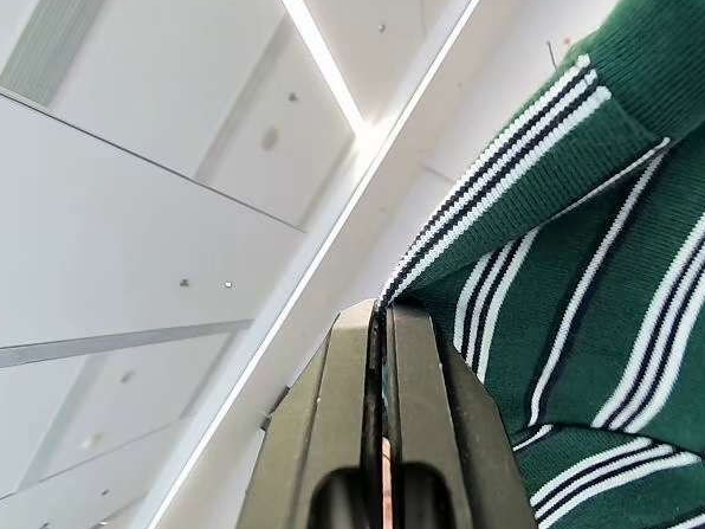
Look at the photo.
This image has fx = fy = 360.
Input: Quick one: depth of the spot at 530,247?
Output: 8.7 cm
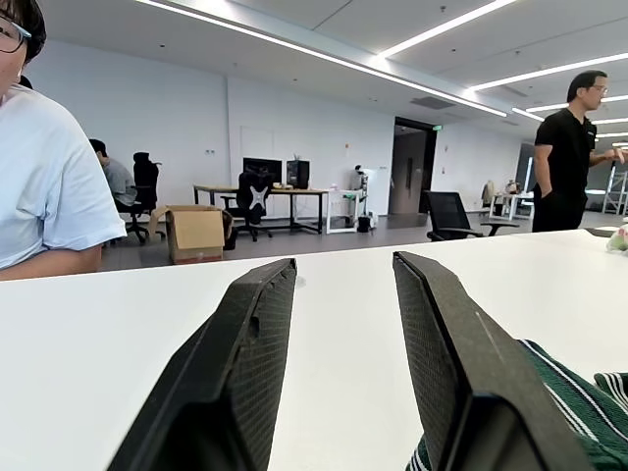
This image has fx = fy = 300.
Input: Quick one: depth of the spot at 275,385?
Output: 7.5 cm
